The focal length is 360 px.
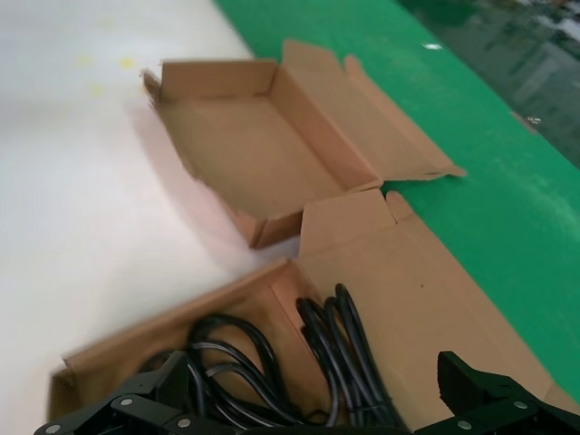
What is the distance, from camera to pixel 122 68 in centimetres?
47.4

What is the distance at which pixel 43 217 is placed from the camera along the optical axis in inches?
12.57

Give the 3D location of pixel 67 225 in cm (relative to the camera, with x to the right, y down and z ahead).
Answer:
(-20.6, 0.5, 32.3)

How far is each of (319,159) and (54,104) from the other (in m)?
0.329

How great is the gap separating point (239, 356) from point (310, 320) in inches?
2.49

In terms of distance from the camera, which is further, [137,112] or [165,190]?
[137,112]

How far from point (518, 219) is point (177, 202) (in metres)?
0.512

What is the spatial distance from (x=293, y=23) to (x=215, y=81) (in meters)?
0.337

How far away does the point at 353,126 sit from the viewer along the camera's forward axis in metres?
0.508

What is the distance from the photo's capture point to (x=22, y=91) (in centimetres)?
39.5

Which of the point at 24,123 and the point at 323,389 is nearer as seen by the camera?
the point at 323,389

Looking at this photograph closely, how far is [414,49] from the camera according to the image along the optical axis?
2.834ft

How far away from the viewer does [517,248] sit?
508mm

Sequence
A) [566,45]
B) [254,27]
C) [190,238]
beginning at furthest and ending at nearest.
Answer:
[566,45] > [254,27] > [190,238]

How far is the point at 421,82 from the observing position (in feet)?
2.488

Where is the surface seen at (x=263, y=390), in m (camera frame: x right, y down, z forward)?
(-0.022, 0.131, 0.271)

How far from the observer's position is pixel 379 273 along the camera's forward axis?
1.187 feet

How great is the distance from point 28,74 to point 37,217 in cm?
20.8

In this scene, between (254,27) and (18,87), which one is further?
(254,27)

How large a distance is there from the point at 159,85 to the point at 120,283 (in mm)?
254

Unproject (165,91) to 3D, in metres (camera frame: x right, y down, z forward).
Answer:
(-0.159, -0.160, 0.444)

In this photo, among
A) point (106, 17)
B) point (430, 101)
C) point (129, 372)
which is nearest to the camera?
point (129, 372)

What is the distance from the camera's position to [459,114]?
0.722 metres
